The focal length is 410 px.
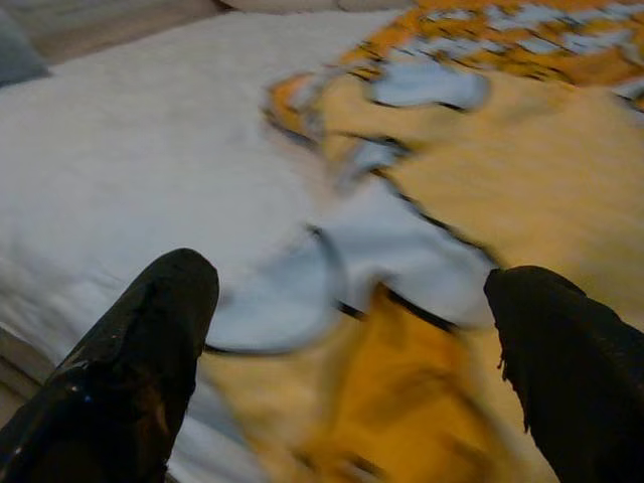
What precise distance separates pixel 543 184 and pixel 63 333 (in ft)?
1.40

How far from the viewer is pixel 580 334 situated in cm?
6.9

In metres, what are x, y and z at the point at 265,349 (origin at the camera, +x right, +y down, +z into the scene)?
(-0.036, 0.072, 0.270)

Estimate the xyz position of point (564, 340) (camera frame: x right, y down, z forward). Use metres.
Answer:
(0.044, 0.018, 0.073)

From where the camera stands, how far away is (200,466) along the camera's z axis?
30.1 centimetres

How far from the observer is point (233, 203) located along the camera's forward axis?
1.379ft

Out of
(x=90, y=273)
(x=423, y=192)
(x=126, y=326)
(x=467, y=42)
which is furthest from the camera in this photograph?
(x=467, y=42)

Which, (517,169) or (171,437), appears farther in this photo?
(517,169)

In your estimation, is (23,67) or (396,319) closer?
(396,319)

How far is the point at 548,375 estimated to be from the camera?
0.254 ft

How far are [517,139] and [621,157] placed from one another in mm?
74

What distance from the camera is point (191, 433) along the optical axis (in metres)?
0.31

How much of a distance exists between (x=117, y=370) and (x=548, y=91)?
1.551 feet

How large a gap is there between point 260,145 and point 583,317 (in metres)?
0.48

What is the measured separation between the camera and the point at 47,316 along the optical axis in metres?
0.40

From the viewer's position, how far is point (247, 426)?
25.4 centimetres

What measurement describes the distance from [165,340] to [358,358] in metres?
0.18

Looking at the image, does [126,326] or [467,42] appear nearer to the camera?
[126,326]

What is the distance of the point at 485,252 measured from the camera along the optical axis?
0.23 metres

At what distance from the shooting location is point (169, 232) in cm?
39.8

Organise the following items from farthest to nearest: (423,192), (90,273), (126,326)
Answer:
(90,273) → (423,192) → (126,326)

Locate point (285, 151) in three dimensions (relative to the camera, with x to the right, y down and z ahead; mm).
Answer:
(-43, -108, 499)

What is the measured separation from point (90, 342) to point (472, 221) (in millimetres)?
236
